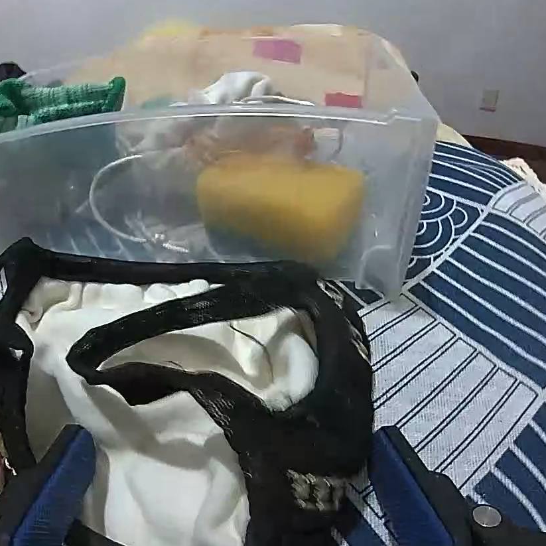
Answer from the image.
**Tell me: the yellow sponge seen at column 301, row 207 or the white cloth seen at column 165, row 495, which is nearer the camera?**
white cloth

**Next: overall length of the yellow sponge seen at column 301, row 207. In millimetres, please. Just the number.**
55

